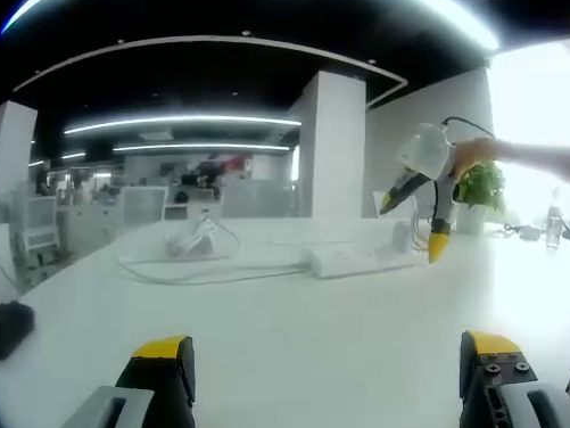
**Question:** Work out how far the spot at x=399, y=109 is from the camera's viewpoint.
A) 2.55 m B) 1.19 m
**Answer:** A

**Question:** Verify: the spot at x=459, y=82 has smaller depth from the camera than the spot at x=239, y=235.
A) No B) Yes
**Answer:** A

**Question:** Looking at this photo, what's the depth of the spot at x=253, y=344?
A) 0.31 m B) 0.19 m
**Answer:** B

